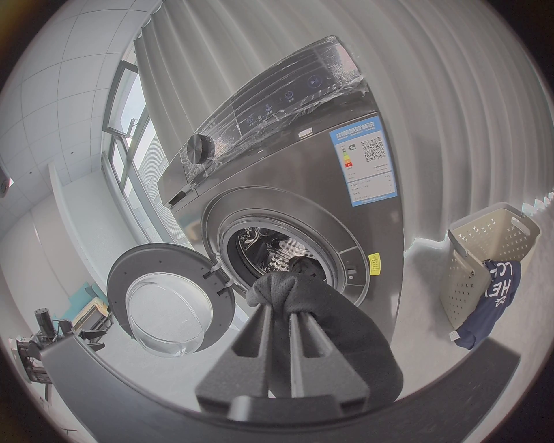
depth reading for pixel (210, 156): 25.4 centimeters.
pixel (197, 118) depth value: 77.5 centimeters.
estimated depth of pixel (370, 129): 14.9 centimeters.
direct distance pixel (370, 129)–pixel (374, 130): 0.6 centimeters.
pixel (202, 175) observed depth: 28.7 centimeters.
